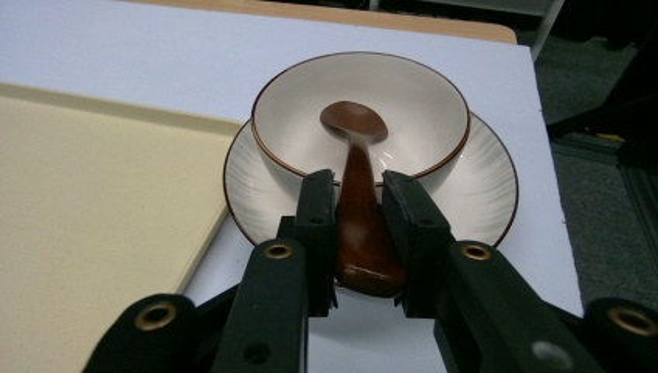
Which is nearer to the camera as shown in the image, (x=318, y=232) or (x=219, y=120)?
(x=318, y=232)

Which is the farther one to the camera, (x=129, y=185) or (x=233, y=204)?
(x=129, y=185)

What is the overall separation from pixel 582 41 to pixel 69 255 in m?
2.305

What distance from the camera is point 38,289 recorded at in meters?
0.193

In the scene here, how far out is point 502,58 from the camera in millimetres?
357

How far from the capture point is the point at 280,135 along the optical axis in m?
0.200

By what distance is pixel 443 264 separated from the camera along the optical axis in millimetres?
73

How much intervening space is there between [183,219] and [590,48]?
87.78 inches

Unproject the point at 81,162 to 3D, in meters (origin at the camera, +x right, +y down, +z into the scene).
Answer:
(-0.192, -0.018, 0.261)

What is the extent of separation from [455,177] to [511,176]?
0.037m

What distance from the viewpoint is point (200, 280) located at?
0.641 ft

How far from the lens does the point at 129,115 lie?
11.52 inches

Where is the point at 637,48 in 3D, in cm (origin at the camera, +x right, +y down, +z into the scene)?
(158.4, -70.4, 172.4)

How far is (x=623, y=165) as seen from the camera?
1.164 metres

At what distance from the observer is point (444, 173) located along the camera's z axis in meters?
0.160

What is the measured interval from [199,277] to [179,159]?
105 millimetres

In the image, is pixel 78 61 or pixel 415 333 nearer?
pixel 415 333

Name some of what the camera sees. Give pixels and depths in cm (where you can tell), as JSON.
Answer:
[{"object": "brown wooden spoon", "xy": [359, 202]}, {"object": "white bowl", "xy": [404, 109], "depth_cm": 21.2}, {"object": "white plate", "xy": [486, 187], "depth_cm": 21.2}]
